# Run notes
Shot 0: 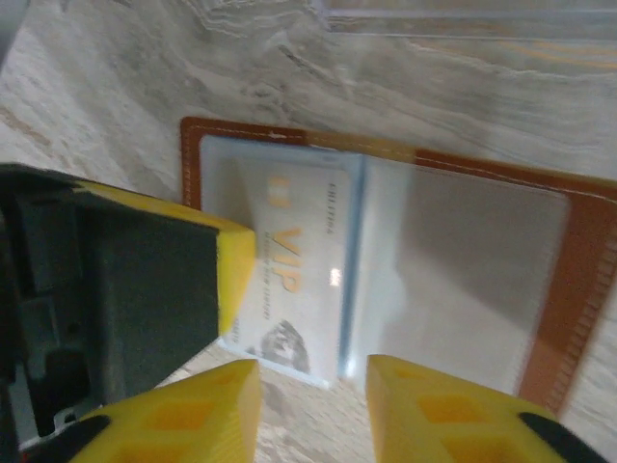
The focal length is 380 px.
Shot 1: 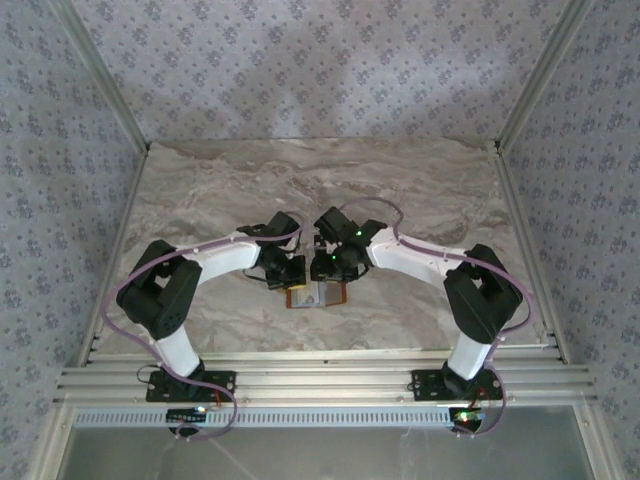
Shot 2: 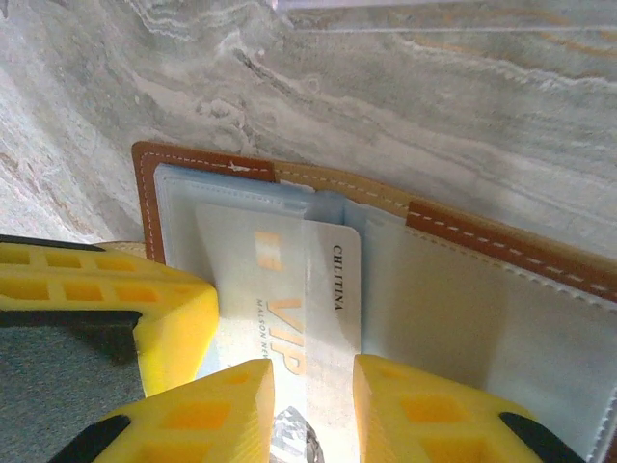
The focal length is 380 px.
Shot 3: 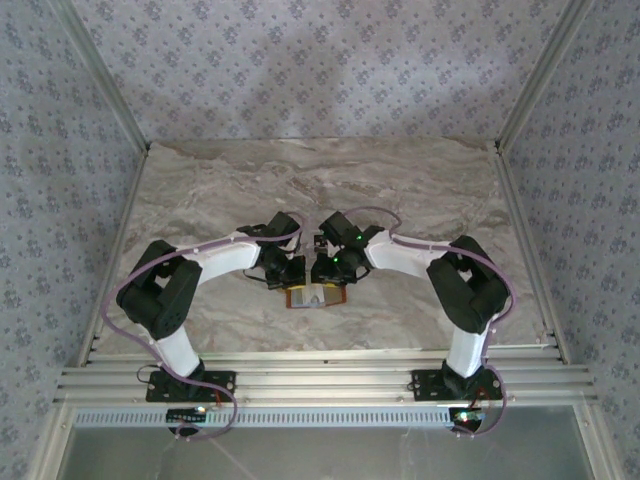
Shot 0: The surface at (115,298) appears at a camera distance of 92mm.
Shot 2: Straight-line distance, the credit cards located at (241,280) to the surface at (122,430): 57mm.
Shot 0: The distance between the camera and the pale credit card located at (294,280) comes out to 148mm.
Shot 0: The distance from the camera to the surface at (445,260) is 135mm.
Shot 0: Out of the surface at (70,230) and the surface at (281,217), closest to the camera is the surface at (70,230).
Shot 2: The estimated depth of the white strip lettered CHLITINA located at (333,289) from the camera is 96mm.
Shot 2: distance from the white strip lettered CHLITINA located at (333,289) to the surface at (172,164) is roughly 70mm
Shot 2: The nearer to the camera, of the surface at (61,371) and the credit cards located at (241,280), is the surface at (61,371).
